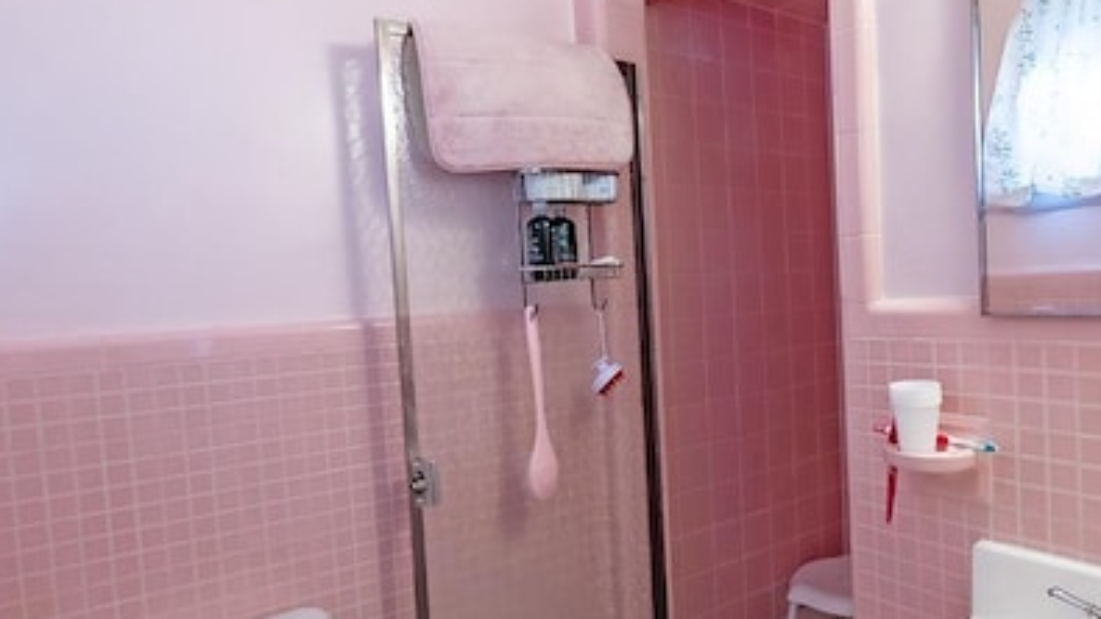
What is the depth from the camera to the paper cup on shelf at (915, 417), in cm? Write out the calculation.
Edge pixels: (915, 379), (915, 456)
Actual span parallel to the image plane ≈ 10.6 cm
Span in pixels = 456 − 379 = 77 px
Focal length ≈ 720 px
Depth = focal length × actual span ÷ span in pixels = 720 × 10.6 ÷ 77 = 99.1 cm
